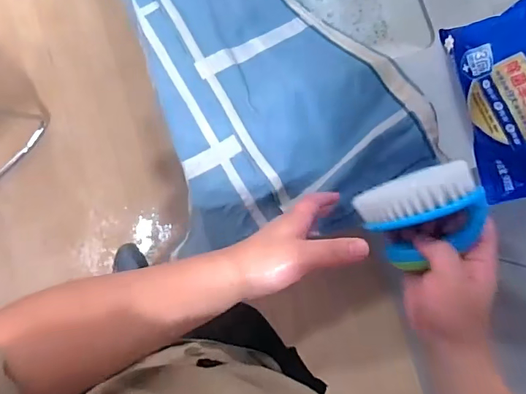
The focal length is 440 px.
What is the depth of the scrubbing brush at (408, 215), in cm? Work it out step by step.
Edges: (369, 231), (479, 185)
True span parallel to the image plane ≈ 10.6 cm
Span in the image = √((479 − 369)² + (231 − 185)²) = 119 px
Distance = focal length × true span ÷ span in the image = 440 × 10.6 ÷ 119 = 39.2 cm
